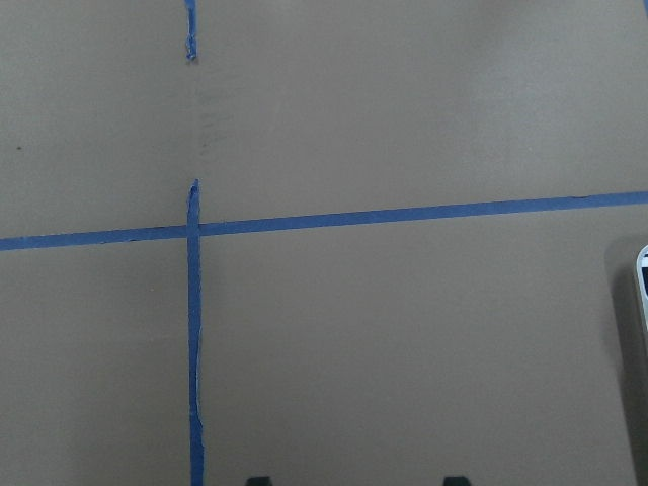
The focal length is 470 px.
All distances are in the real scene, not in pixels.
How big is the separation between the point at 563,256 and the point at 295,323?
0.21 metres

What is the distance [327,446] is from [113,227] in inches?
9.26

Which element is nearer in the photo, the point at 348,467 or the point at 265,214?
the point at 348,467

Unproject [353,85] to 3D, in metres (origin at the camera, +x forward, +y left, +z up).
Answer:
(0.395, -0.025, 0.134)

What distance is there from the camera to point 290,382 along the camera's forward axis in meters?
0.35

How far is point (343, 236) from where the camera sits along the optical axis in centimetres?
37.0

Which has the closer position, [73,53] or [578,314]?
[578,314]

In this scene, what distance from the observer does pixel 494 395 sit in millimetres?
344

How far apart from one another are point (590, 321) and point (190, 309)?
0.30 metres

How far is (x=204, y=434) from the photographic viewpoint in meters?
0.34

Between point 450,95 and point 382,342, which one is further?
point 450,95

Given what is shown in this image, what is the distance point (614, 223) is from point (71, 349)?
429 mm

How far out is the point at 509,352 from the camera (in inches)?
13.75

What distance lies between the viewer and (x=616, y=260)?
1.185 feet

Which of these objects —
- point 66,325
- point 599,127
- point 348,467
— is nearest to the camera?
point 348,467

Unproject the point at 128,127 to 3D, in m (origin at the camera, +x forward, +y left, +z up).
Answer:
(0.391, 0.163, 0.099)

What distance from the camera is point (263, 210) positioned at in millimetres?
375

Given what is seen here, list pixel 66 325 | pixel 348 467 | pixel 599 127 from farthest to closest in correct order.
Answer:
pixel 599 127, pixel 66 325, pixel 348 467

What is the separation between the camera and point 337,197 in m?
0.38

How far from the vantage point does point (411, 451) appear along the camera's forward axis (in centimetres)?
33.7

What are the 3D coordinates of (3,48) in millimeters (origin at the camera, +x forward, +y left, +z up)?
(407, 279, 172)

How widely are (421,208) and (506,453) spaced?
7.46 inches

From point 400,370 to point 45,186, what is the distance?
31.8cm
